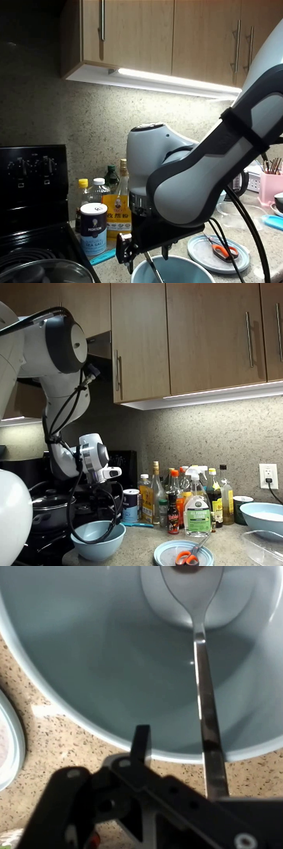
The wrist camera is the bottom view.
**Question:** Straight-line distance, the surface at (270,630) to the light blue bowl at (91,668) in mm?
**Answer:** 115

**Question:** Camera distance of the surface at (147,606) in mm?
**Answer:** 201

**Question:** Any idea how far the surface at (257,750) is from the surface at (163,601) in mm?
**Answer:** 117

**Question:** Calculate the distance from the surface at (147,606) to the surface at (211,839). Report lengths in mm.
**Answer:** 168

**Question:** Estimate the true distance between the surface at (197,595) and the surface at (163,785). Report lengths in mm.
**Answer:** 120

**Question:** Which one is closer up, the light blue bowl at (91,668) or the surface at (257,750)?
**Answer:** surface at (257,750)

